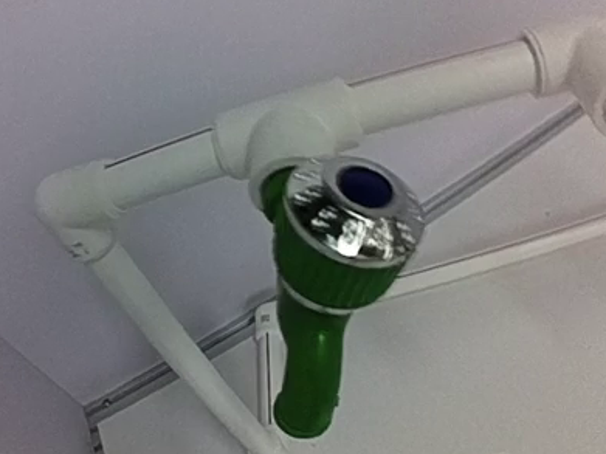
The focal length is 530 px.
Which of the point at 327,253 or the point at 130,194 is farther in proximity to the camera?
the point at 130,194

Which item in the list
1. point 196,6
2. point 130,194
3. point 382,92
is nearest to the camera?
point 382,92

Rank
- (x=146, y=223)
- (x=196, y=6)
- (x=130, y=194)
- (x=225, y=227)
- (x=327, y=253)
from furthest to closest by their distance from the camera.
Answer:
(x=225, y=227)
(x=146, y=223)
(x=196, y=6)
(x=130, y=194)
(x=327, y=253)

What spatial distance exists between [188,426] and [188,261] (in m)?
0.200

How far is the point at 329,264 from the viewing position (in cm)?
13.4

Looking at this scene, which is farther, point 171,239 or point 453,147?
point 453,147

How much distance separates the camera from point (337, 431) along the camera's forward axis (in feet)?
1.739

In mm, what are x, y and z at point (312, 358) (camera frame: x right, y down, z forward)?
(3, 41, 163)

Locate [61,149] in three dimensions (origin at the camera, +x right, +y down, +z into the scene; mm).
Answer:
(-233, -75, 471)

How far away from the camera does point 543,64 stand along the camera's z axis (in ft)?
0.688

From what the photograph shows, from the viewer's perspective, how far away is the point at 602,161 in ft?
2.202

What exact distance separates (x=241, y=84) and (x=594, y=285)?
455mm

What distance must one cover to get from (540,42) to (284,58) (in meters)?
0.357

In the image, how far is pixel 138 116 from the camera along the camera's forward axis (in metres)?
0.492

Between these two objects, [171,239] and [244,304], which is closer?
[171,239]

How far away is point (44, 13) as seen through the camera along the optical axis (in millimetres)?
395

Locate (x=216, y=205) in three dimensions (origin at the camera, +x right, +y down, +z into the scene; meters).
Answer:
(-0.099, -0.025, 0.596)

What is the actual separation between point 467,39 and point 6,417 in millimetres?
696

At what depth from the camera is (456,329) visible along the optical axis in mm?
573

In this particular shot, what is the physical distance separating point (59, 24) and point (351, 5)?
0.979 feet

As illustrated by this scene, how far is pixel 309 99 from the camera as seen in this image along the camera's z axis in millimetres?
227

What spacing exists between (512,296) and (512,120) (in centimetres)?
29.6

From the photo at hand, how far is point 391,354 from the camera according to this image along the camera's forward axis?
1.898 ft
